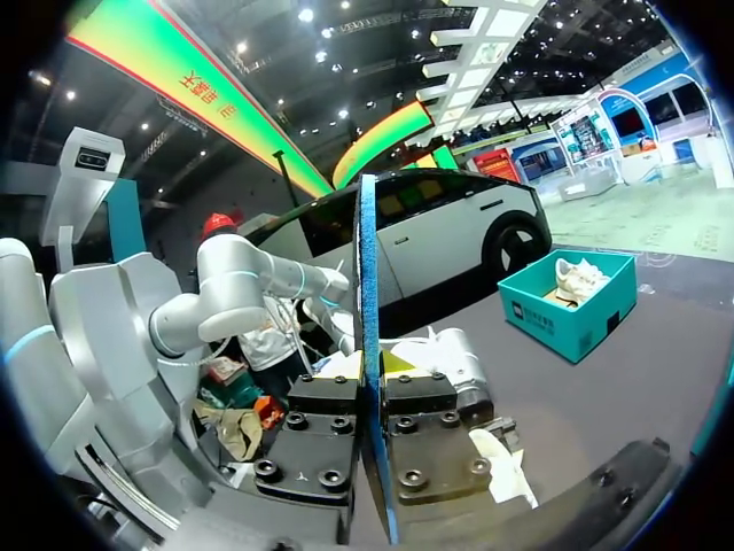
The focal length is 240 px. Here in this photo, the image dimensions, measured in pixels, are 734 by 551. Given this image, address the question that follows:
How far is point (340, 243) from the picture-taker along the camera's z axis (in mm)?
2788

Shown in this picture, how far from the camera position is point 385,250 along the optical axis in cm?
268.2

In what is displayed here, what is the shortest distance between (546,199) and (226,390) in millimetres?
7905

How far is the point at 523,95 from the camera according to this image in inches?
217.35

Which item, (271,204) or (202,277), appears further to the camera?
(271,204)

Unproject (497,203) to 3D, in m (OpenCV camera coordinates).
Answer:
(1.518, -0.733, 2.616)

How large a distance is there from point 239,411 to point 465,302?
258.4cm

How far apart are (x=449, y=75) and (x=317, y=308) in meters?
7.397

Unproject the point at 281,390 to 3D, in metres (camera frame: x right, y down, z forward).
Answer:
(-0.547, 0.766, 1.255)

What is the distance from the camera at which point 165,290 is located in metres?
0.426

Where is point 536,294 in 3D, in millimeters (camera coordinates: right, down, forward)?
(579, 107, 713)

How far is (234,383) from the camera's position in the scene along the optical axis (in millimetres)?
2005

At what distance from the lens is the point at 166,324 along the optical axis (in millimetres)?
355

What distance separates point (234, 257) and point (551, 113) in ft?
33.506

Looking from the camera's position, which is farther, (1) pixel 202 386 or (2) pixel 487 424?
(1) pixel 202 386

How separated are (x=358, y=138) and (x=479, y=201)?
478.2 centimetres

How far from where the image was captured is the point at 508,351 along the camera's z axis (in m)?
0.564

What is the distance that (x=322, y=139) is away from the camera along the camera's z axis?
613.3 cm

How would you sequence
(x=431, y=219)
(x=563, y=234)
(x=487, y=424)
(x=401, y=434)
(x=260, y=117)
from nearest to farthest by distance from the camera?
(x=401, y=434) → (x=487, y=424) → (x=431, y=219) → (x=563, y=234) → (x=260, y=117)

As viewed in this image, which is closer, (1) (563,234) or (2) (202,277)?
(2) (202,277)

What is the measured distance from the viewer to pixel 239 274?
0.396 metres

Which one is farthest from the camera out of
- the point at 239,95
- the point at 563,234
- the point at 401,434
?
the point at 239,95

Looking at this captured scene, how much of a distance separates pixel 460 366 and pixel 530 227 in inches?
115.81
